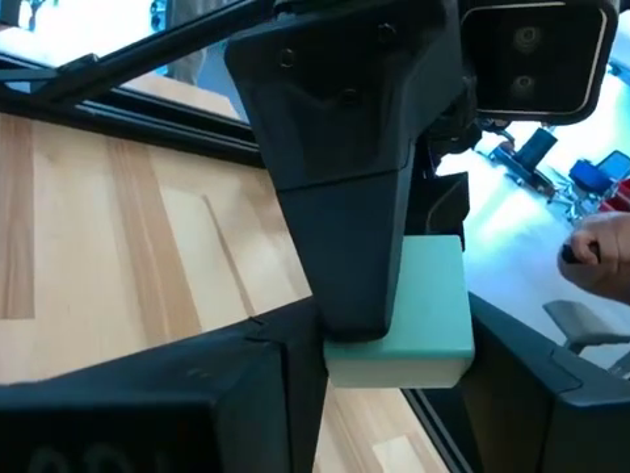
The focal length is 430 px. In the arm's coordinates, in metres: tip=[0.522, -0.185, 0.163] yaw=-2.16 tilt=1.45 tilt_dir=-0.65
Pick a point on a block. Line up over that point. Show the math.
Block: at (414, 315)
Where the gripper would land: (388, 315)
Gap right in the picture ≈ -0.002 m
Gap up in the picture ≈ -0.015 m
Picture right, in the arm's axes = (cos(yaw), sin(yaw)) = (cos(-2.16), sin(-2.16)) = (-0.556, -0.831)
Picture up, in the arm's axes = (-sin(yaw), cos(yaw)) = (0.831, -0.556)
Move = gap right * picture right + gap up * picture up = -0.002 * (-0.556, -0.831) + (-0.015) * (0.831, -0.556) = (-0.011, 0.010) m
Goal = tip + move = (0.522, -0.185) + (-0.011, 0.010) = (0.511, -0.175) m
Length of the move = sqrt((-0.011)^2 + 0.010^2) = 0.015 m
Lined up before the move (within 0.02 m)? 0.015 < 0.02, so yes
